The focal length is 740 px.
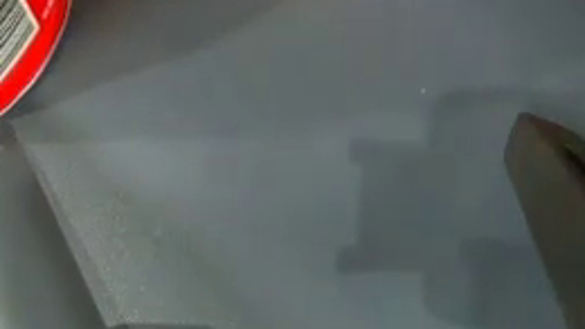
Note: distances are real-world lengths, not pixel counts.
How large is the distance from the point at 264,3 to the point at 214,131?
0.093 ft

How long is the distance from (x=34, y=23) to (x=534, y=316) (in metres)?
0.108

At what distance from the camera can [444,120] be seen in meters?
0.150

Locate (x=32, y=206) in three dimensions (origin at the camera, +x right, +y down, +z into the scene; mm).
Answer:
(-51, 8, 139)

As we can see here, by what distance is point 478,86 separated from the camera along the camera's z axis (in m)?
0.153

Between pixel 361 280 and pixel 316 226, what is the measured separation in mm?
13

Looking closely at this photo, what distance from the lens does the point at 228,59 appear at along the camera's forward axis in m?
0.146

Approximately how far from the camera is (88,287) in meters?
0.137

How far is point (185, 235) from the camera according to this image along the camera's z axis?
13.9 centimetres

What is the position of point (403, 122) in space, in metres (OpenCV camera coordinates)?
(0.021, -0.008, 0.149)

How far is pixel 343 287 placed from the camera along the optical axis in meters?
0.142

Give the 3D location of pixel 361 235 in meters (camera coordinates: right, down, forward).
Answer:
(0.013, 0.014, 0.144)

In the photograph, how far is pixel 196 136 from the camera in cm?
14.3

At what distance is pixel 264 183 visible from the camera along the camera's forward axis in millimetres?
143

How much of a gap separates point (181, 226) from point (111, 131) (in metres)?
0.023

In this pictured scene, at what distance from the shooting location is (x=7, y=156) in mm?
140

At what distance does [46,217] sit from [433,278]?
75 mm

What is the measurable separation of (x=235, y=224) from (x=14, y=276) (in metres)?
0.044
